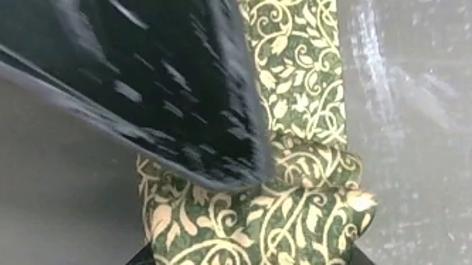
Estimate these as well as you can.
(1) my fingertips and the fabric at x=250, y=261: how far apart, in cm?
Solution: Approximately 3.8 cm.
